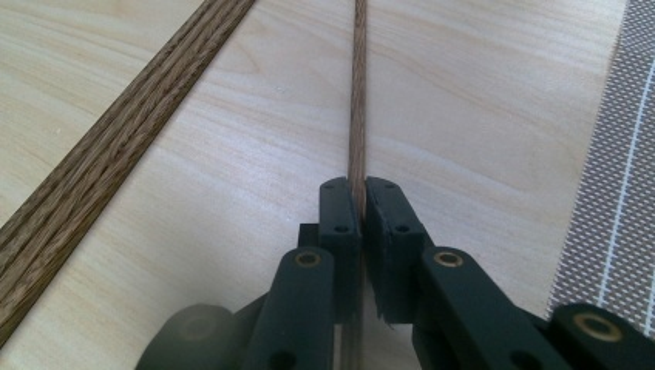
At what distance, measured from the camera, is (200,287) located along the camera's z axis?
110mm

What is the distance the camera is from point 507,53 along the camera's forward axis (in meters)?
0.138

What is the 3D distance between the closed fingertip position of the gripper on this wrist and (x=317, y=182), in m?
0.017

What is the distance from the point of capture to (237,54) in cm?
14.6

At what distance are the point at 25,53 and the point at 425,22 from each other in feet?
0.599

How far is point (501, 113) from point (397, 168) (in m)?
0.047

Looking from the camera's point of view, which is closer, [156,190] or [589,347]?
[589,347]

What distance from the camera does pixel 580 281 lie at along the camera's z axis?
0.103 meters

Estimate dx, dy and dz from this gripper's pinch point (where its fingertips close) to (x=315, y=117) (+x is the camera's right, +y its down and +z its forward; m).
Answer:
(-0.013, -0.033, 0.019)

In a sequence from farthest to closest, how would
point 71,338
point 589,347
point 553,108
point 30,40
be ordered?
point 30,40 > point 553,108 > point 71,338 > point 589,347

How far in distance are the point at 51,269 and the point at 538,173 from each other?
170 mm

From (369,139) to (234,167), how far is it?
5.2cm

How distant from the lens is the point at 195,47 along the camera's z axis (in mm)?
144

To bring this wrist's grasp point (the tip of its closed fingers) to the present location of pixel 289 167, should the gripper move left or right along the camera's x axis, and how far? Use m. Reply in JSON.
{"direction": "left", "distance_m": 0.023}

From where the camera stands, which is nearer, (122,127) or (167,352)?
(167,352)

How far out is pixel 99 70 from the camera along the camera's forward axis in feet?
0.484

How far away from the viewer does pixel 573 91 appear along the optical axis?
0.129 metres

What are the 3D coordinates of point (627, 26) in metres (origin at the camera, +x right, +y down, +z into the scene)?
(0.124, -0.065, 0.138)

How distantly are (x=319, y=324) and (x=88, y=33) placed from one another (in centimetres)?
17.8

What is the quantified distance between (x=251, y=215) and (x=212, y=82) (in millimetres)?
62

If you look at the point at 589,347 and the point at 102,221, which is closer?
the point at 589,347

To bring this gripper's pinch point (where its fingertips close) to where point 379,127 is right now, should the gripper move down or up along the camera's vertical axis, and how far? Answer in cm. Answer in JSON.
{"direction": "up", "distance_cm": 2.8}

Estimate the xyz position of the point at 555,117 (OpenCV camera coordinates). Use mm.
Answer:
(86, -25, 125)

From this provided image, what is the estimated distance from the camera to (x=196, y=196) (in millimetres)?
122

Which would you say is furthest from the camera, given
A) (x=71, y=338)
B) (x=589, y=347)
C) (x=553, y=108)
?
(x=553, y=108)

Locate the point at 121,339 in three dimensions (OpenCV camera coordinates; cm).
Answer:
(-6.5, 4.9, 10.5)

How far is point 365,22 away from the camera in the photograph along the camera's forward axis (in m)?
0.148
